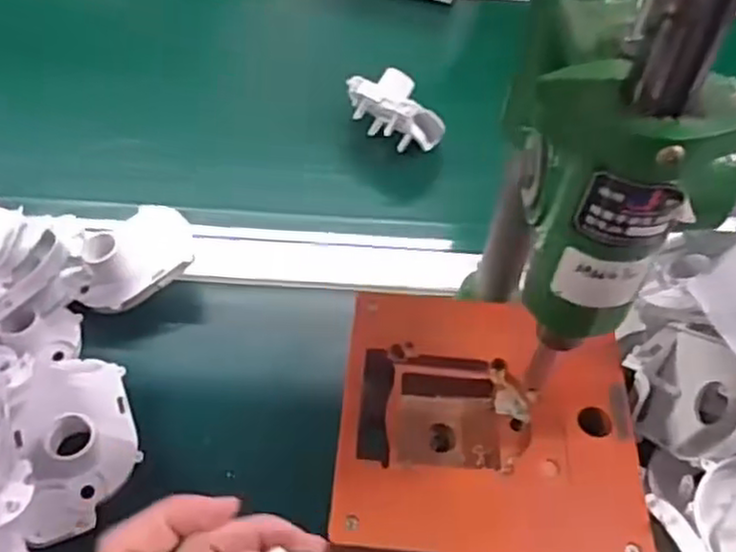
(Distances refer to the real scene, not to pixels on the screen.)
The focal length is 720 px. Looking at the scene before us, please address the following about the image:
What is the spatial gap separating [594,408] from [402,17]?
595 millimetres

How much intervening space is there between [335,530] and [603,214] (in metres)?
0.19

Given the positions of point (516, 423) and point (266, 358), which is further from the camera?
point (266, 358)

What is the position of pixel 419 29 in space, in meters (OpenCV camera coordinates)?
(0.060, -0.289, 0.838)

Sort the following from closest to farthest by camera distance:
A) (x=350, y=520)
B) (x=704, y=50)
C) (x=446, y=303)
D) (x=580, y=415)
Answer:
1. (x=704, y=50)
2. (x=350, y=520)
3. (x=580, y=415)
4. (x=446, y=303)

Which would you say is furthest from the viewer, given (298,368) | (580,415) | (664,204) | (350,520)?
(298,368)

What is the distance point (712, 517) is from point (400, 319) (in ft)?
0.61

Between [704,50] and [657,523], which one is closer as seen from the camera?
[704,50]

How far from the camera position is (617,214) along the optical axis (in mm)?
239

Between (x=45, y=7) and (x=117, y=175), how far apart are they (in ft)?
0.86

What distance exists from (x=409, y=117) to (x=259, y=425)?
0.881 ft

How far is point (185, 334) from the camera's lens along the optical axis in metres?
0.50

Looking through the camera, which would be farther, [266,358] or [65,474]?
[266,358]

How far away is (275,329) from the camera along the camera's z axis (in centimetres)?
51.5

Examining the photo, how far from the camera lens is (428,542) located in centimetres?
33.8

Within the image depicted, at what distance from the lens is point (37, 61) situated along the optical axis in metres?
1.00

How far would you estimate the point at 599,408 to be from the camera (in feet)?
1.24

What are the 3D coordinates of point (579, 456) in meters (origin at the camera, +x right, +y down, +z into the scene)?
(0.106, 0.091, 0.359)

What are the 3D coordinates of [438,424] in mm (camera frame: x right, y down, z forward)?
(40, 83, 403)

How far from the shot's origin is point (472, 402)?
1.326ft

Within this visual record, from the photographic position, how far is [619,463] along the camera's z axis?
1.170 feet

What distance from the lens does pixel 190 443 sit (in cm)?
43.5

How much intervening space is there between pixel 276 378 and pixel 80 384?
0.404 ft
